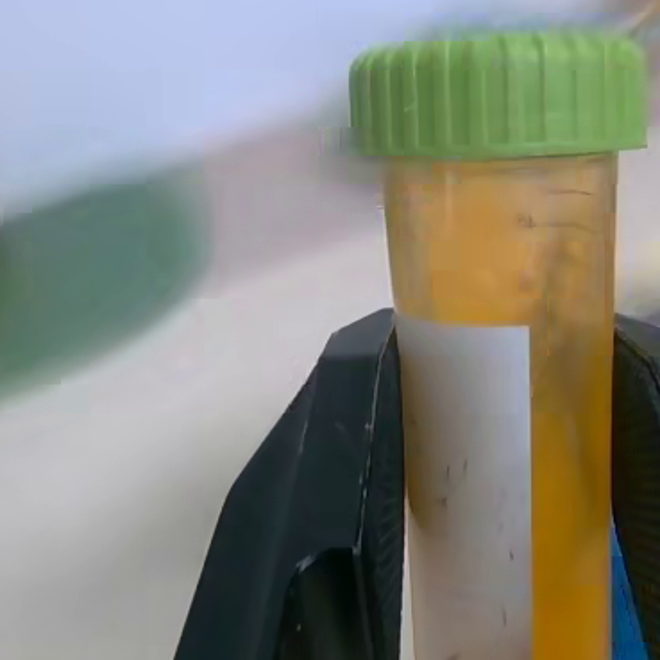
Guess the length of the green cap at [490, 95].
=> 3.1cm
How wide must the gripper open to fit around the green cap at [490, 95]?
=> 1.1cm
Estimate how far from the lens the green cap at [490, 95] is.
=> 6.7cm
